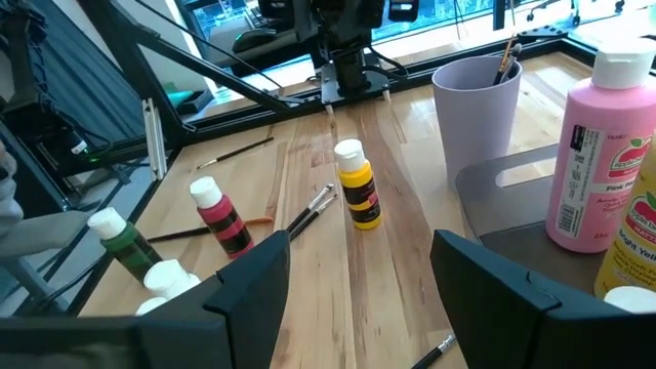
the green bottle @ <124, 241> vert. offset from the gripper's centerline, wrist cam:
Down by 4.6 inches
the pale purple cup @ <475, 104> vert. offset from the gripper's centerline, wrist cam:
Up by 0.8 inches
side offset from the gripper to the green bottle @ <124, 241>:
Left by 8.9 inches
the pale purple cup @ <475, 104> sideways correction:
Right by 4.3 inches
estimated depth of the pale purple cup @ <475, 104>:
11.0 inches
